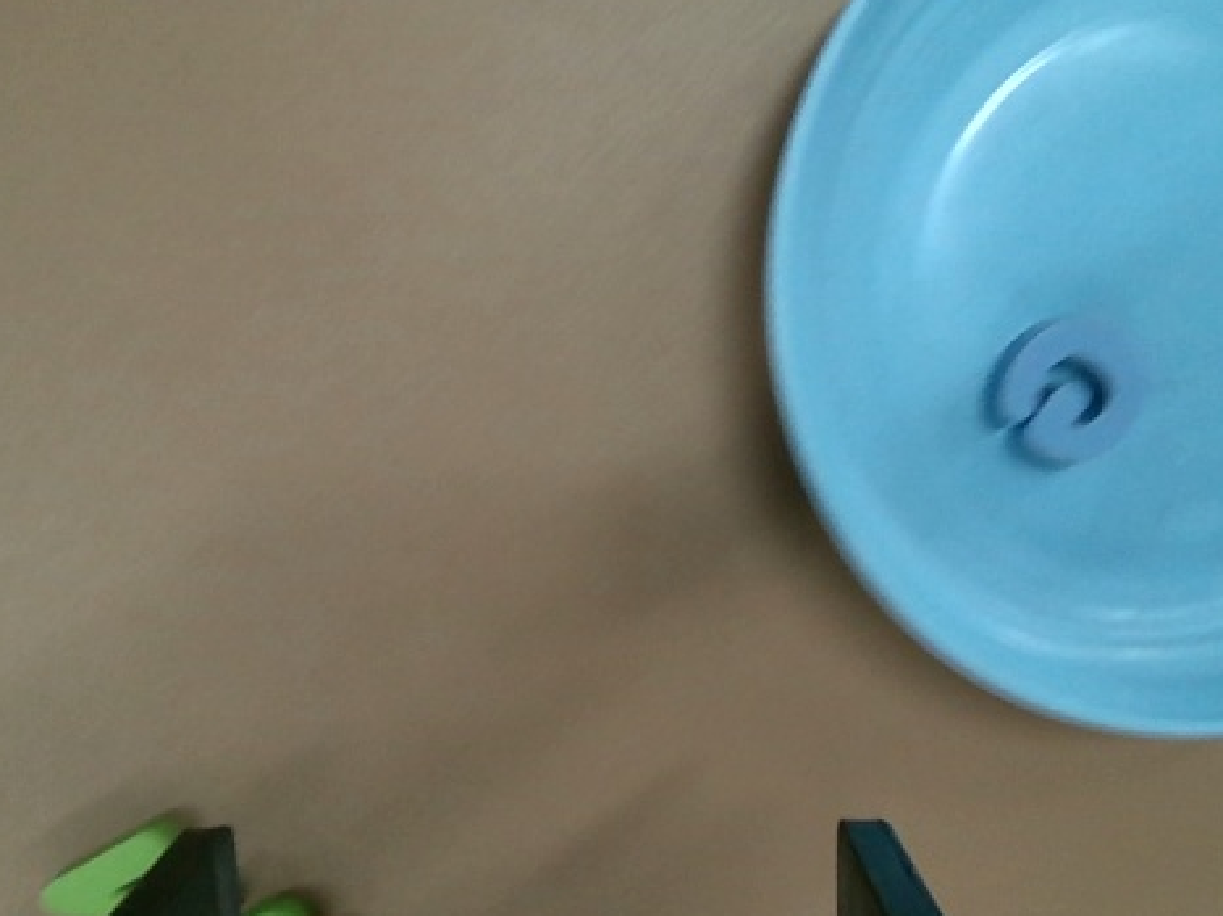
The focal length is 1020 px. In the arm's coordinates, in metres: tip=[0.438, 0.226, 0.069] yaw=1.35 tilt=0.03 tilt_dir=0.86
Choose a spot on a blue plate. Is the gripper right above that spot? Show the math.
Blue plate: pixel (1090, 101)
Where the gripper would land: (546, 684)
Offset right in the picture ~ 0.123 m
Offset up in the picture ~ 0.131 m
Picture right, in the arm's axes = (cos(yaw), sin(yaw)) = (cos(1.35), sin(1.35)) = (0.219, 0.976)
Picture up, in the arm's axes = (-sin(yaw), cos(yaw)) = (-0.976, 0.219)
Move = offset right * picture right + offset up * picture up = 0.123 * (0.219, 0.976) + 0.131 * (-0.976, 0.219) = (-0.101, 0.149) m
Goal = tip + move = (0.438, 0.226) + (-0.101, 0.149) = (0.337, 0.375) m
Distance to move = sqrt((-0.101)**2 + 0.149**2) = 0.180 m
Lined up (within 0.02 m)? 0.180 >= 0.02, so no
